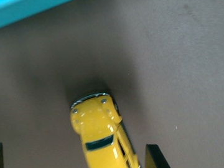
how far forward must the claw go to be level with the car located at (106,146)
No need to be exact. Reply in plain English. Looks like 5 centimeters.
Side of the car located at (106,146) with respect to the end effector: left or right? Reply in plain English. Should be right.
